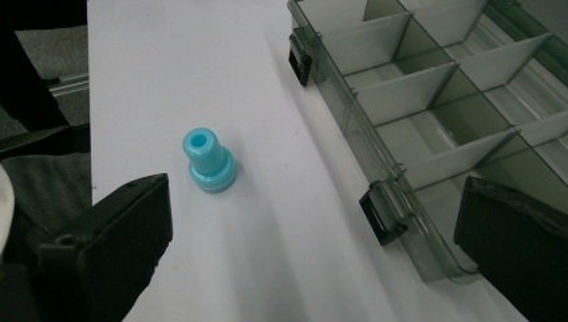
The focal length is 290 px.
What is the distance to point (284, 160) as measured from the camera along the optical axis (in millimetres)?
183

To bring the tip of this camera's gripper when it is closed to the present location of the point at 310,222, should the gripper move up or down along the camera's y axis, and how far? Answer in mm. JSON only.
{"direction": "down", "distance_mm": 28}

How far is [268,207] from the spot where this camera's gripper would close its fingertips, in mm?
62

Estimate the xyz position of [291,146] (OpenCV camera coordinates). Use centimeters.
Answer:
(0.5, -0.9, 18.8)

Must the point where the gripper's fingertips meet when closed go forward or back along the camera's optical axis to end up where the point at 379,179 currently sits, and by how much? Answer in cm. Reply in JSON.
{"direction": "forward", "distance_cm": 3.1}

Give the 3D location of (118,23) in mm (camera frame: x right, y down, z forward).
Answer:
(-147, -122, 257)

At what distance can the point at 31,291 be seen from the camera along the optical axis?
1.86 inches

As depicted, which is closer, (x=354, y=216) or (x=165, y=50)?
(x=354, y=216)

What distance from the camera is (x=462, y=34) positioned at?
0.218 m

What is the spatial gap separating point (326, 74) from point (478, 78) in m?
0.099

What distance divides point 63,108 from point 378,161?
4.285 feet

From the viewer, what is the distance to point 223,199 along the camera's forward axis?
0.172 metres

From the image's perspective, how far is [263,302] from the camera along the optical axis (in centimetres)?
14.4

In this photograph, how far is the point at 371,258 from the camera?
0.152 meters

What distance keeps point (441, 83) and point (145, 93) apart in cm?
20.2

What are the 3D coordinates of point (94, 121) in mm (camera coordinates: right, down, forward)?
(-133, -28, 204)

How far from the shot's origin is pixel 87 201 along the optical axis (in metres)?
0.272

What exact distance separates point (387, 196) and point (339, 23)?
0.521ft

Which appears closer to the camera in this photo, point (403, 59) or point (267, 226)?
point (267, 226)

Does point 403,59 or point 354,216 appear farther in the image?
point 403,59

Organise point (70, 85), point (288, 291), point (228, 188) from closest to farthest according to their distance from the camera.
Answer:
point (288, 291), point (228, 188), point (70, 85)

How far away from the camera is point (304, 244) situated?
15.7 cm

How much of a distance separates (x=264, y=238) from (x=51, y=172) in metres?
0.260

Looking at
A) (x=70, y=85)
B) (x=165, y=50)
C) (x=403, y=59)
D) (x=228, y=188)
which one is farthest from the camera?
(x=70, y=85)

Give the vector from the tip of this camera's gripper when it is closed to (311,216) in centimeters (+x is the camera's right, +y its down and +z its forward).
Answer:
(0.7, 2.5, 5.2)

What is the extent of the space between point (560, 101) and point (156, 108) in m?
0.271

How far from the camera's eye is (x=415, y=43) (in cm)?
18.7
